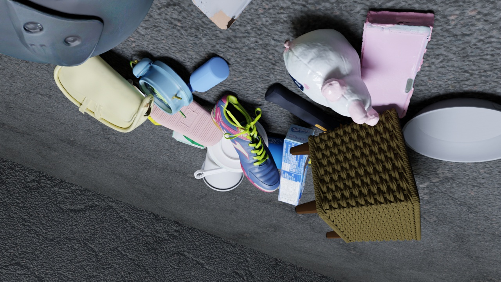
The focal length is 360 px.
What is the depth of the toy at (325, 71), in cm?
54.7
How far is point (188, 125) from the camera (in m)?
0.841
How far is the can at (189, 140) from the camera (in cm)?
102.5
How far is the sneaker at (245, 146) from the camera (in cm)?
80.5
